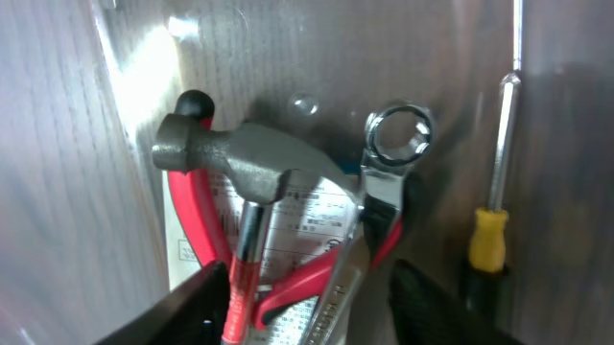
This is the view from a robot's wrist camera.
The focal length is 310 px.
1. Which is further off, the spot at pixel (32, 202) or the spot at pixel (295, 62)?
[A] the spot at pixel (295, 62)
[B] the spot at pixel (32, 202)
B
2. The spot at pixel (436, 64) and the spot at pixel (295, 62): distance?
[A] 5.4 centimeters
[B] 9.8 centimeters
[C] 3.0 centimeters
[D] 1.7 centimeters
A
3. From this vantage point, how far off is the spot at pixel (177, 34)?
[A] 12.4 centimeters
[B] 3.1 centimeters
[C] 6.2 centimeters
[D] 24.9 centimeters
A
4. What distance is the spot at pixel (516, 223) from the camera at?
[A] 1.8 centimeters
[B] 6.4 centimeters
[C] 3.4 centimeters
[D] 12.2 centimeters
D
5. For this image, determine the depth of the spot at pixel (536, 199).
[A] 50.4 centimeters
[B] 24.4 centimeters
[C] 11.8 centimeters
C
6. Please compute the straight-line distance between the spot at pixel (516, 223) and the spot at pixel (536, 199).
1.2 centimeters.
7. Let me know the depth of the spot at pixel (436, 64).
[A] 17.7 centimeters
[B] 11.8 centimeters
B
